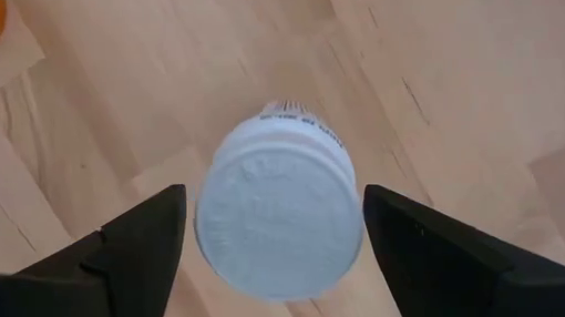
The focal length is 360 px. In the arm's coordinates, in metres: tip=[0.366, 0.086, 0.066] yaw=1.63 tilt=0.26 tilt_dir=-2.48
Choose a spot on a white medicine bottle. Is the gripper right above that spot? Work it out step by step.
White medicine bottle: at (277, 204)
Going straight down, the gripper lands at: (279, 198)
Offset right in the picture ~ 0.000 m
Offset up in the picture ~ 0.005 m
Picture right, in the arm's axes = (cos(yaw), sin(yaw)) = (cos(1.63), sin(1.63)) = (-0.059, 0.998)
Picture up, in the arm's axes = (-sin(yaw), cos(yaw)) = (-0.998, -0.059)
Move = offset right * picture right + offset up * picture up = 0.000 * (-0.059, 0.998) + 0.005 * (-0.998, -0.059) = (-0.005, 0.000) m
New position = tip + move = (0.366, 0.086) + (-0.005, 0.000) = (0.361, 0.086) m
Length of the move = sqrt((-0.005)**2 + 0.000**2) = 0.005 m
Lined up (within 0.02 m)? 0.005 < 0.02, so yes
